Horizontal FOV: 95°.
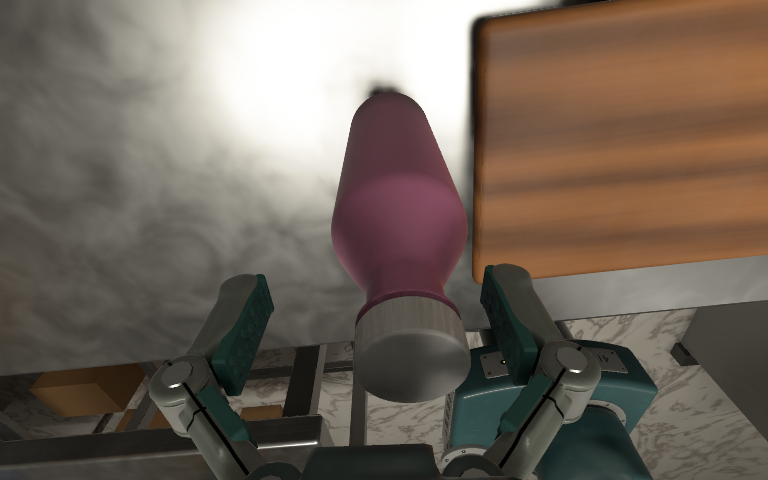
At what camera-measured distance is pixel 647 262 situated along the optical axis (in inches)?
11.60

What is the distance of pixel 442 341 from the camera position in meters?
0.086

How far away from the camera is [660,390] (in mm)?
1962

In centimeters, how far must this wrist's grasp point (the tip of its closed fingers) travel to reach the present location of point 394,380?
3.3

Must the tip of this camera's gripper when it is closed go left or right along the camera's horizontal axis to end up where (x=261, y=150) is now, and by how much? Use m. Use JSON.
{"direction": "left", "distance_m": 0.088}

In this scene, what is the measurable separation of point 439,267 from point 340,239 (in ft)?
0.129

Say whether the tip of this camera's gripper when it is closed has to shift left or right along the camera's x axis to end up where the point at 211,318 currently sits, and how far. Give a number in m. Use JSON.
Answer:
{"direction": "left", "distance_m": 0.045}

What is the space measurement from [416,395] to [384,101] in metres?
0.175

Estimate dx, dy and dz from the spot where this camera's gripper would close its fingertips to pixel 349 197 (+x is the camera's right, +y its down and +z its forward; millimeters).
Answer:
(-10, -31, 13)

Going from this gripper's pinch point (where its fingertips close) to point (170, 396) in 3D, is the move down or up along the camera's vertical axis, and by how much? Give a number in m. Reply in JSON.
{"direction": "down", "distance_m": 0.020}

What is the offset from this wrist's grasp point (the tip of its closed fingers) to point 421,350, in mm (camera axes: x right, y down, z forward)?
(12, 12, -31)

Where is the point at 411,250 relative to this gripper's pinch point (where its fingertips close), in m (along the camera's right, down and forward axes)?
(0.011, -0.012, -0.006)

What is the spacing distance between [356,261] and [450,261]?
0.033 m

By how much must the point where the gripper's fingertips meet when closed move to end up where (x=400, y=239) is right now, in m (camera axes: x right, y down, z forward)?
(0.008, -0.015, -0.004)

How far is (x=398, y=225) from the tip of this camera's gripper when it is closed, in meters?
0.021

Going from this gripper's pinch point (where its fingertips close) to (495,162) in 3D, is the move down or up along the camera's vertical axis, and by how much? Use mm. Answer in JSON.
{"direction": "up", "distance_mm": 68}

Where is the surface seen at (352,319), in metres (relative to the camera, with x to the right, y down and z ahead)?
(-0.032, 0.082, 0.367)

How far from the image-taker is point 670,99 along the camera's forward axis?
0.222 meters

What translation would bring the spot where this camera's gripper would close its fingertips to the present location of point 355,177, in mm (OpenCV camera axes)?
(-8, -40, 21)

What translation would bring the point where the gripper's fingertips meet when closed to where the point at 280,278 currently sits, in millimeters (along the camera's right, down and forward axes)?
(-94, 21, 215)
